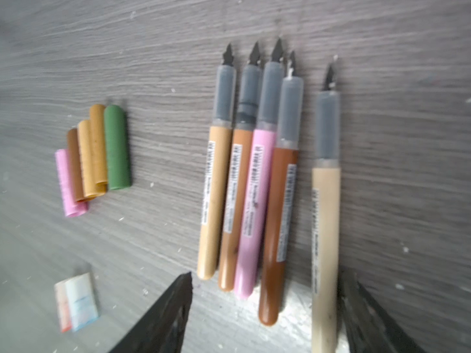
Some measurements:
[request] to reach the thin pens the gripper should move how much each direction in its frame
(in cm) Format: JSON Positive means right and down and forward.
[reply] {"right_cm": -0.6, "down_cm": -3.1, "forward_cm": 2.8}
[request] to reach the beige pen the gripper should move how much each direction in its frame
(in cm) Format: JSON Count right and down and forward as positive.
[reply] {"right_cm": 2.6, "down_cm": -2.7, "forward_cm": 1.0}
